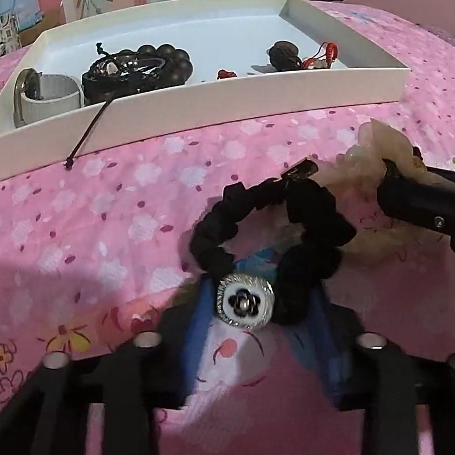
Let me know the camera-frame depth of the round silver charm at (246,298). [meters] Approximately 0.111 m.
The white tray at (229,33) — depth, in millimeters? Approximately 310 mm.
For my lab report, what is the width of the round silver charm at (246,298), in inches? Approximately 0.8 in.
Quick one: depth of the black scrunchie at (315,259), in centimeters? Approximately 11.6 cm.
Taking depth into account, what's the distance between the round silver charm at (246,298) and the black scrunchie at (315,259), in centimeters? Approximately 3.0 cm.
